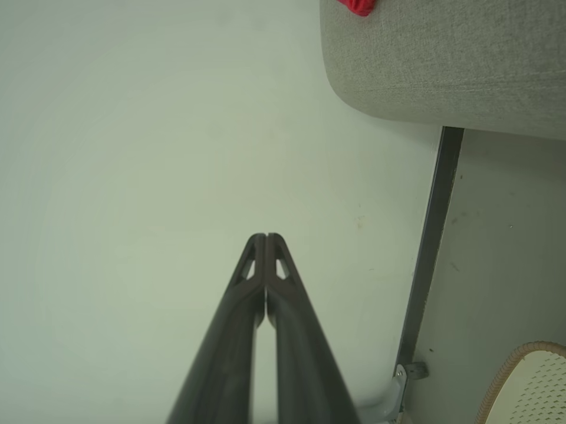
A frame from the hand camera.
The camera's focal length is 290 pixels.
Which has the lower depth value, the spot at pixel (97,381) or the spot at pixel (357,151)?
the spot at pixel (357,151)

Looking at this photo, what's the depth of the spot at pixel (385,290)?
0.726 m

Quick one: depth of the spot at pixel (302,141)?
0.561 m

